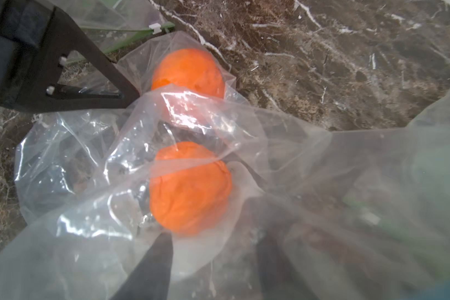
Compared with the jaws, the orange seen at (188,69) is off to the left.
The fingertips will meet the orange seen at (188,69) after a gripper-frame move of 1.0 inches to the left, 2.5 inches up and 4.4 inches forward.
